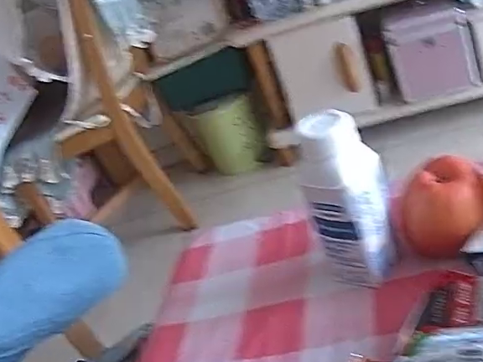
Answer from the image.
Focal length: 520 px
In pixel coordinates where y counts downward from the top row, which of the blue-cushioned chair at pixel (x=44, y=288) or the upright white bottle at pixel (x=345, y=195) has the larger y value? The blue-cushioned chair
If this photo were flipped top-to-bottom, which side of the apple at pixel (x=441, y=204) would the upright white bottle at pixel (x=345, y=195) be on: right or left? Left
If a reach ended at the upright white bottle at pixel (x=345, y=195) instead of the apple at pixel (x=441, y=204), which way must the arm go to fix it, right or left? Right
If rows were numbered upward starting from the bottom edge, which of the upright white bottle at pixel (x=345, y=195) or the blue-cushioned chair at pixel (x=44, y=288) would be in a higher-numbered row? The upright white bottle
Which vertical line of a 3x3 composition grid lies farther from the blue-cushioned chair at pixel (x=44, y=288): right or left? Right
